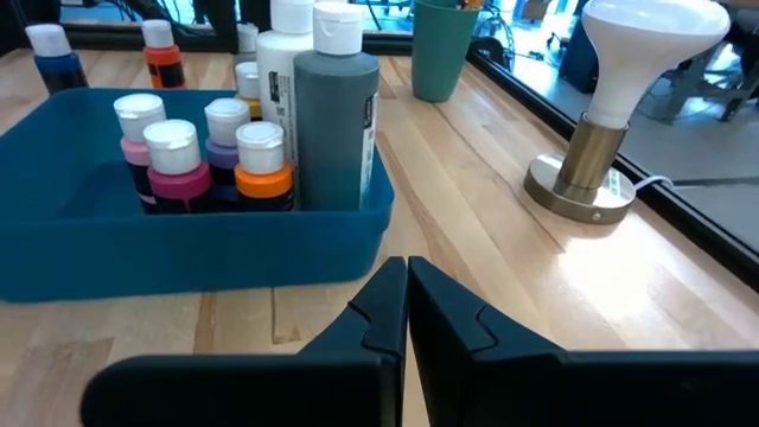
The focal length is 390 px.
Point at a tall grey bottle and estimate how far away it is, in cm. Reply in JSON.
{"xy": [336, 70], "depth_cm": 20.3}
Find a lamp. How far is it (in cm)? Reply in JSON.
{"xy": [646, 33], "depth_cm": 25.6}
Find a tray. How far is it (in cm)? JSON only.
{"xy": [85, 249], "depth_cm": 20.8}
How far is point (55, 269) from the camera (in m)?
0.215
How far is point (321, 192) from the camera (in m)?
0.249
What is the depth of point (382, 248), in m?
0.298
